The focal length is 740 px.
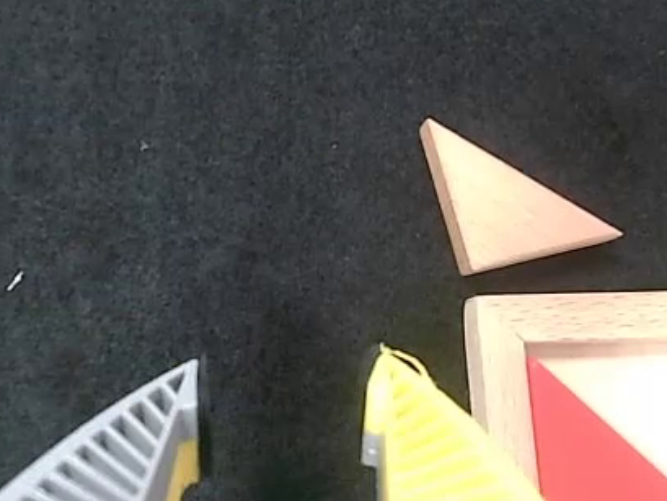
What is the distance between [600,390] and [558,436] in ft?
0.09

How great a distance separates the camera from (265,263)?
15.9cm

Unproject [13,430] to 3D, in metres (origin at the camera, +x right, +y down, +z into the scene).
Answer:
(-0.064, 0.036, 0.142)

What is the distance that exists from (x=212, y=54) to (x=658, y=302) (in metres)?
0.11

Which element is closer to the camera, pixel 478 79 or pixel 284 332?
pixel 284 332

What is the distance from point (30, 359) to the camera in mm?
145

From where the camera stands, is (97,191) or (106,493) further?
(97,191)

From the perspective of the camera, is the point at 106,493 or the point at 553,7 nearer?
the point at 106,493

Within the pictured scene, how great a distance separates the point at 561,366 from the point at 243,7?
106 millimetres

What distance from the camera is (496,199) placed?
0.16m

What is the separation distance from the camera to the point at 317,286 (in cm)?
15.9

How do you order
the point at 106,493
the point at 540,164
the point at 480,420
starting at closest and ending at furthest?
the point at 106,493, the point at 480,420, the point at 540,164

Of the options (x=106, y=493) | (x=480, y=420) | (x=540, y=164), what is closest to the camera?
(x=106, y=493)

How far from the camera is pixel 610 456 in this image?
0.13 metres

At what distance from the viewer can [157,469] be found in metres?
0.10

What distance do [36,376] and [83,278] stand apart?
0.02 metres

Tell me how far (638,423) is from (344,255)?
0.07 meters

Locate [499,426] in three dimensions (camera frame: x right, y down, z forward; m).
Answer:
(0.032, 0.035, 0.150)

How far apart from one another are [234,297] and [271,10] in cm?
6.8

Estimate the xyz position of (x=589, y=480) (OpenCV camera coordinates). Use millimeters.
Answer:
(44, 40, 134)

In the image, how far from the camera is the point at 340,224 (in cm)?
16.3

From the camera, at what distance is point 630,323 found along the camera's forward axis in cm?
16.8

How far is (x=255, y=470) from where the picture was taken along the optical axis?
0.486ft
